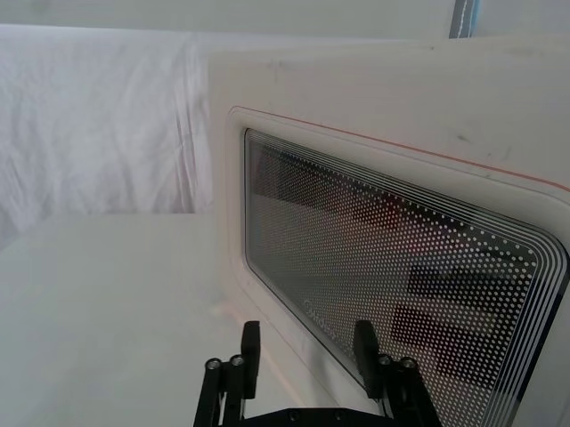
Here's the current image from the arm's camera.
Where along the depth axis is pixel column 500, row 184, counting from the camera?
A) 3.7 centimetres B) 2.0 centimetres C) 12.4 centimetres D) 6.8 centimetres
C
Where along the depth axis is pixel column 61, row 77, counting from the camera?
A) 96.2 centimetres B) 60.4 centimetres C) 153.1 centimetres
B
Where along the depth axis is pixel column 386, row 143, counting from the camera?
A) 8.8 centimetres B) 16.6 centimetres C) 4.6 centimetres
B
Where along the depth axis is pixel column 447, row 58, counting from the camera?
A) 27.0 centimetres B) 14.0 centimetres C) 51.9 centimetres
B
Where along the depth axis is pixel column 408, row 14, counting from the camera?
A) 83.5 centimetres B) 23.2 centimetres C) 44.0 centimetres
A
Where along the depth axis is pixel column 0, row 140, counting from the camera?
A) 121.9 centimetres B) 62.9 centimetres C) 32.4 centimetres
B
